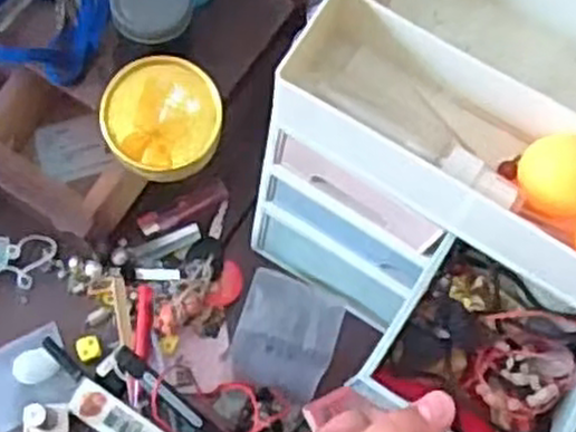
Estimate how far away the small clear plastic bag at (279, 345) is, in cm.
61.7
